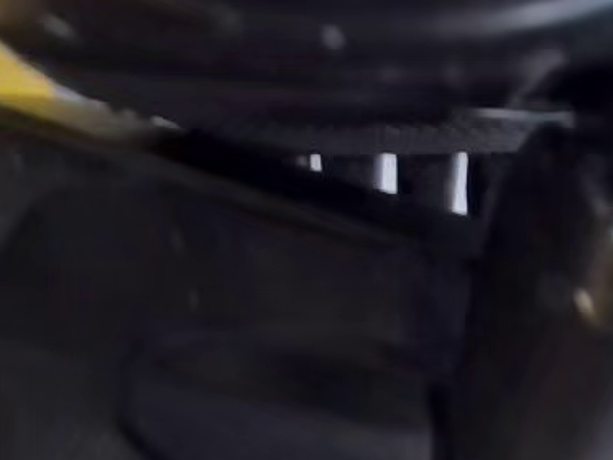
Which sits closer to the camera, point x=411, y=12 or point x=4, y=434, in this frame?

That's point x=411, y=12.

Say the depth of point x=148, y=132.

3.5 inches.

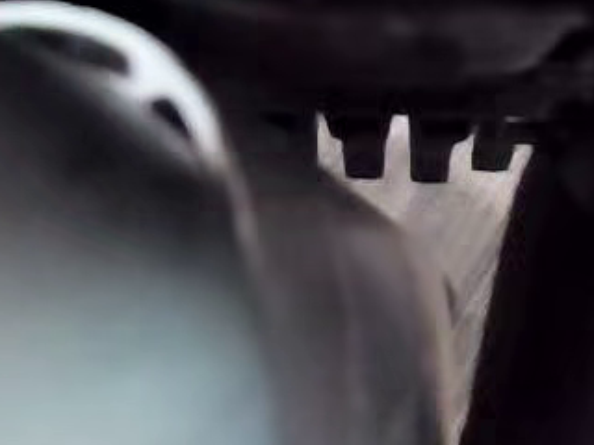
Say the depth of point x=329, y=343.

2.7 inches.

